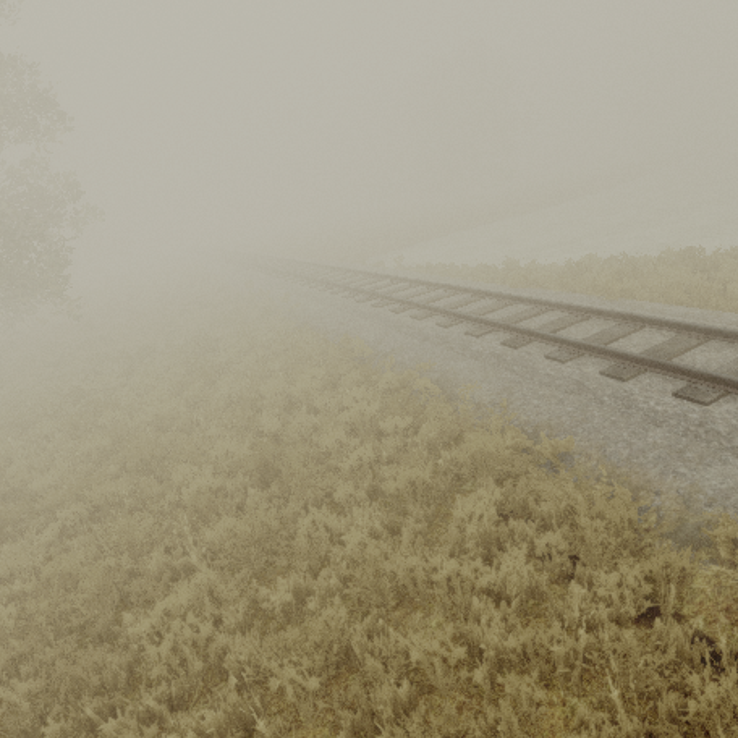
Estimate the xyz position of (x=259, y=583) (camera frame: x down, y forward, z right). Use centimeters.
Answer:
(239, 637, -120)

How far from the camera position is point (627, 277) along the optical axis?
12893 millimetres

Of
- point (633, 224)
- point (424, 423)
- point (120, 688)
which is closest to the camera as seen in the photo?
point (120, 688)

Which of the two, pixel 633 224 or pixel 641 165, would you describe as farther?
pixel 641 165

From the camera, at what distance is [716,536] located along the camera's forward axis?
184 inches

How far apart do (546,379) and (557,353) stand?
2.42 ft

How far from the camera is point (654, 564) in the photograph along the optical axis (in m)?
4.50

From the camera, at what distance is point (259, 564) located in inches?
255

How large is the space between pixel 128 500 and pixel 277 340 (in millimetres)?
6855

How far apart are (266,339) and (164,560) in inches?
324

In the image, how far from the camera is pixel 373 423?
888 cm

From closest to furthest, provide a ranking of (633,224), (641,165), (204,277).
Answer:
(633,224) < (204,277) < (641,165)

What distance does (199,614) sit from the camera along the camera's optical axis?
5671 millimetres

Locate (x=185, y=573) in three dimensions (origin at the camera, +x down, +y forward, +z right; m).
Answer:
(2.39, 6.77, -2.15)

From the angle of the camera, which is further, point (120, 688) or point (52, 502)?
point (52, 502)

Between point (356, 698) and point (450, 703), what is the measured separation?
765 millimetres

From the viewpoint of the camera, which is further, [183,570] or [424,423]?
[424,423]

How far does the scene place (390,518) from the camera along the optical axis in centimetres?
638

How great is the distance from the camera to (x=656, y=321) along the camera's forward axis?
8635 mm

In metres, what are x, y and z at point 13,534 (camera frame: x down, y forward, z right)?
(2.29, 8.25, -5.01)
